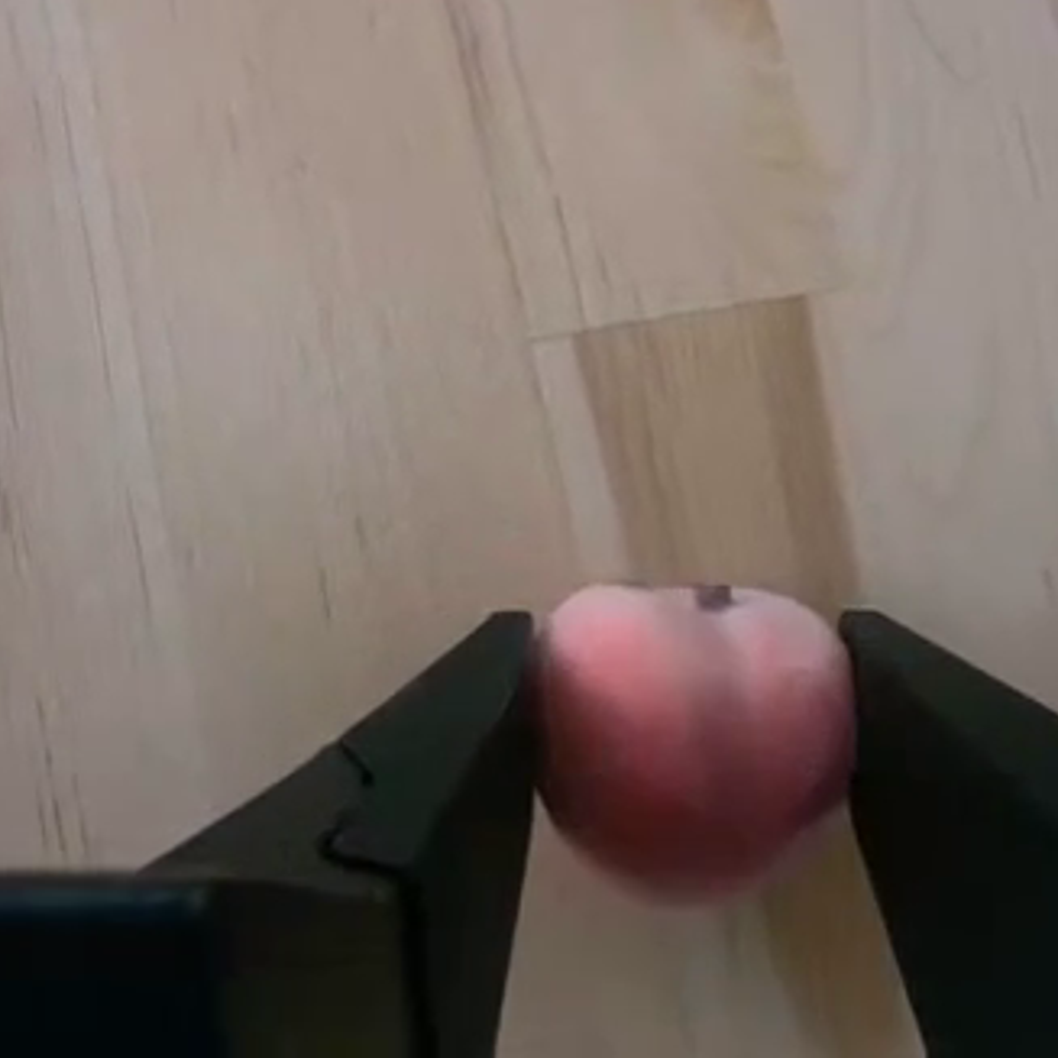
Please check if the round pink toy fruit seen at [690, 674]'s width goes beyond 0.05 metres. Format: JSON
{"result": false}
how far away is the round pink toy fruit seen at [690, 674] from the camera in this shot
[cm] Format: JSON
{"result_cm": 9.2}
